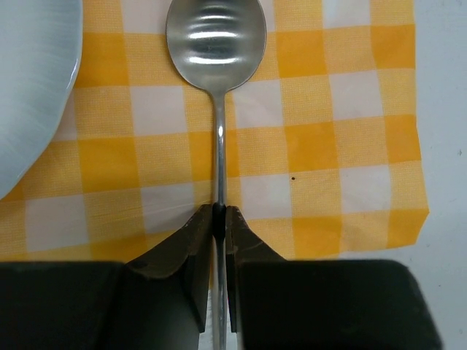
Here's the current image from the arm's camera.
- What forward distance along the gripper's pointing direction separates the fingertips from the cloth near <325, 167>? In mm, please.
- 18 millimeters
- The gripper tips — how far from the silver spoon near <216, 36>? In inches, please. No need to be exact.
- 3 inches
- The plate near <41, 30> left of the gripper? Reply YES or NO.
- YES
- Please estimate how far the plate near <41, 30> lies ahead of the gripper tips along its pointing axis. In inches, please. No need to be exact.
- 1 inch
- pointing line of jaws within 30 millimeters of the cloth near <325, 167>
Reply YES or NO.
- NO
